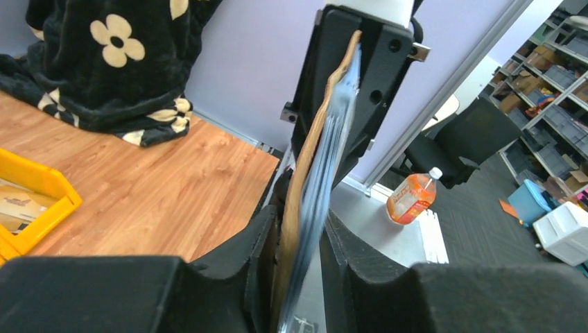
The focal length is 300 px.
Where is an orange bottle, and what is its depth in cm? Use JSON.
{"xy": [411, 198], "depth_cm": 86.8}
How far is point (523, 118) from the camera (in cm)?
468.5
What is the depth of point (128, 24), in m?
0.619
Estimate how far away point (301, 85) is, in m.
0.232
